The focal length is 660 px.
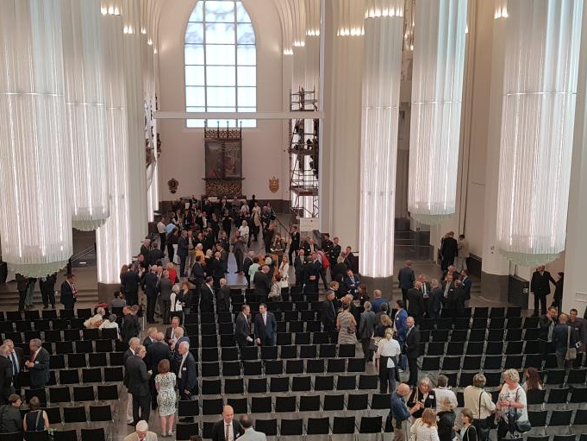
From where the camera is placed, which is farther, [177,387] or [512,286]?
[512,286]

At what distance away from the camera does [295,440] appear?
32.3 feet

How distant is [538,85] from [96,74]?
897cm

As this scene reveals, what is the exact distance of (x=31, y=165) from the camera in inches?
356

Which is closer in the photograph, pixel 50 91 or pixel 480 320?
pixel 50 91

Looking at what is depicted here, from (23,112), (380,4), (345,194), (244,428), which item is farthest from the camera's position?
(345,194)

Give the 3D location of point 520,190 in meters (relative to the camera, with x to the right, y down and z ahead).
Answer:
(3.43, -0.46, 10.28)

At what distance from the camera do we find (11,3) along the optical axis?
28.0ft

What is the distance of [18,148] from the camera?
8929 millimetres

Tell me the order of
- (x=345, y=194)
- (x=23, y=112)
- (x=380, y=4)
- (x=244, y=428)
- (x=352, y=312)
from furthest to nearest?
(x=345, y=194) → (x=380, y=4) → (x=352, y=312) → (x=23, y=112) → (x=244, y=428)

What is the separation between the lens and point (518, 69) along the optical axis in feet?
33.1

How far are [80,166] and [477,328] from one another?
8.96 m

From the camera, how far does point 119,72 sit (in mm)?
18010

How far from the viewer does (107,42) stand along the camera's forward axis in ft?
56.9

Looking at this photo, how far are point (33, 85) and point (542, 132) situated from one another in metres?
7.41

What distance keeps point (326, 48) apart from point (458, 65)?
12.0m

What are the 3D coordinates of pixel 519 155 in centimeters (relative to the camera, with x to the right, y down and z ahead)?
(341, -98, 1027)

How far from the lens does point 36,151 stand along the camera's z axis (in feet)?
29.6

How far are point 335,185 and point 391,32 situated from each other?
6902mm

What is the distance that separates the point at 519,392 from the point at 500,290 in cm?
1077

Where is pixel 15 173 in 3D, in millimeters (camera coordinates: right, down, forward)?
(-3899, -654, 8980)

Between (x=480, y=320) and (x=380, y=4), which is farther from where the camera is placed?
(x=380, y=4)

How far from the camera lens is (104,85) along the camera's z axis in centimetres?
1608
